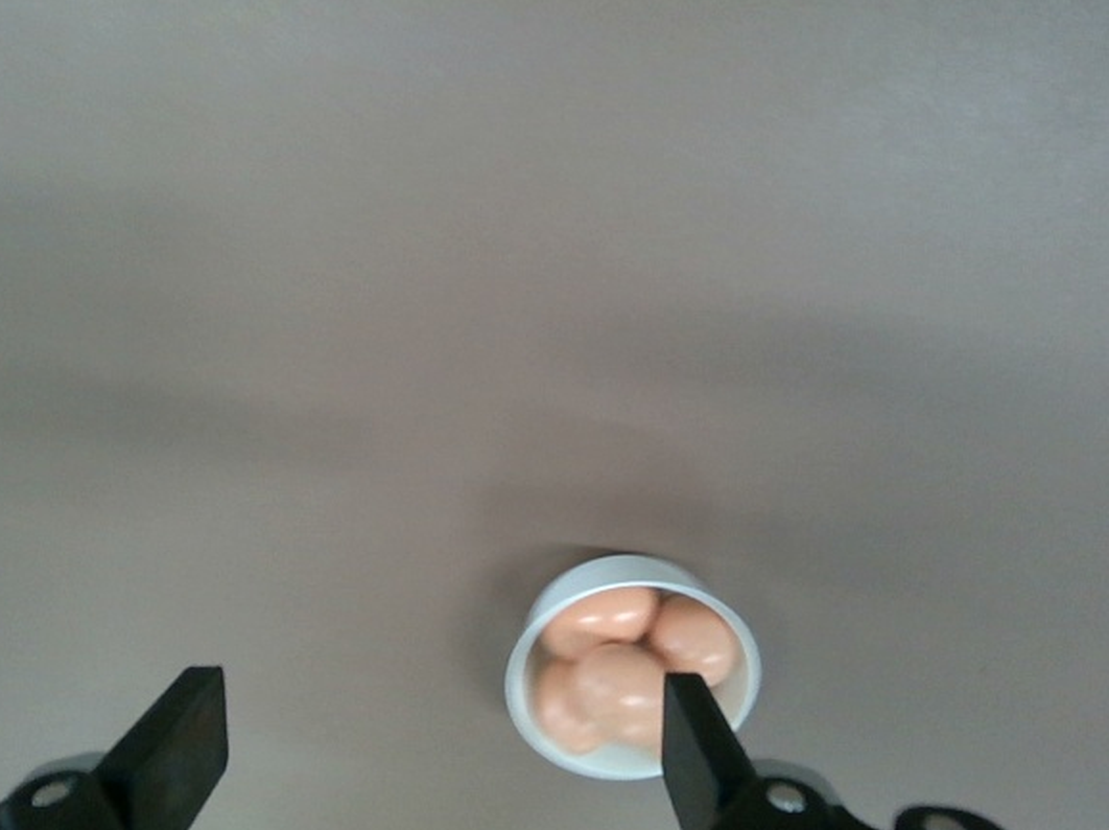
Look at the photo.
how long is the thing, the egg at x=616, y=614
Measure in centimetres. Answer: 5.9 centimetres
Please report the distance between the lens and the egg at x=616, y=614. Measure in centimetres. Answer: 34.9 centimetres
Do you know how wide the egg at x=616, y=614 is? Measure in centimetres. Answer: 2.4 centimetres
